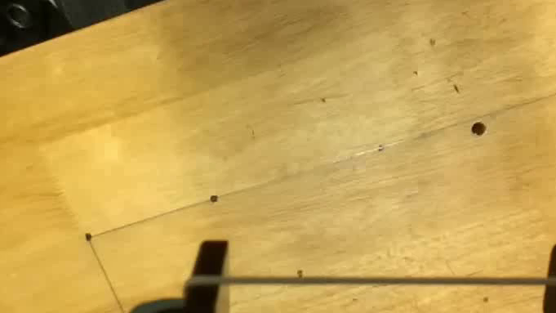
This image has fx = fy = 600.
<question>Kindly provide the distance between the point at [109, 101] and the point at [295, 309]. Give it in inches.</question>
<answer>8.2 inches.</answer>
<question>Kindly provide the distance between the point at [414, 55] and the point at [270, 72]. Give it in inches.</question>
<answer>3.9 inches.</answer>
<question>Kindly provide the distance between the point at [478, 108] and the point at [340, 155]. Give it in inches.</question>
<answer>4.0 inches.</answer>
